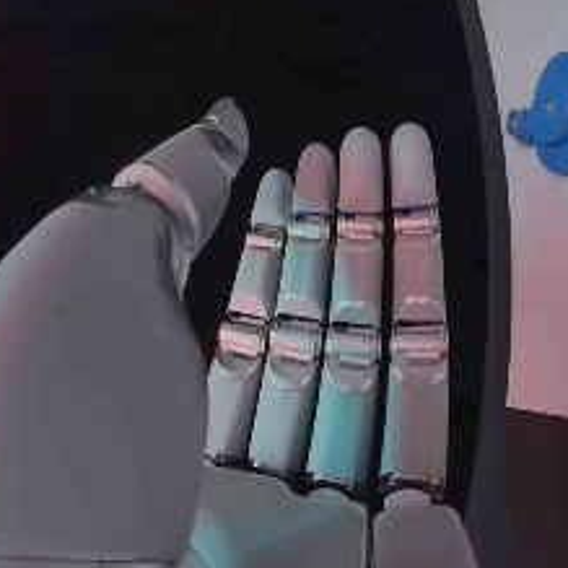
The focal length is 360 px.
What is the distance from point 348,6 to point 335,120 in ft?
0.728

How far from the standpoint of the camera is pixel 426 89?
0.590 metres

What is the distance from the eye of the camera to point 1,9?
63.8 cm

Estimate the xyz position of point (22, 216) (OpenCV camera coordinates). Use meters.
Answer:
(-0.512, -0.107, 0.555)

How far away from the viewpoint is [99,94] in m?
0.584

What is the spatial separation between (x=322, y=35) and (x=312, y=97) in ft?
0.389

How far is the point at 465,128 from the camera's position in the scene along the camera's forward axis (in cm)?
58.2

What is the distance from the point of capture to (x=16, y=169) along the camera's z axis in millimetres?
569

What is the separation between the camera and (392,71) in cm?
59.3

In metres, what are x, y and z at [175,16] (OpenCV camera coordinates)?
(-0.199, -0.438, 0.608)

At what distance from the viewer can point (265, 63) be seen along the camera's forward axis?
58.9 centimetres

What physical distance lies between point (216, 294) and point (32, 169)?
44.9 centimetres

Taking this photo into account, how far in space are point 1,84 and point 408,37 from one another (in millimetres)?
923

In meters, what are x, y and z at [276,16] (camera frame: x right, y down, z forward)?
(0.006, -0.408, 0.607)

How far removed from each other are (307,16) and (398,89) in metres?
0.204

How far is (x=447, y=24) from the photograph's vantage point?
24.43 inches

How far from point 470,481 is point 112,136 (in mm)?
667

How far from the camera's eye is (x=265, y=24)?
1.981 ft
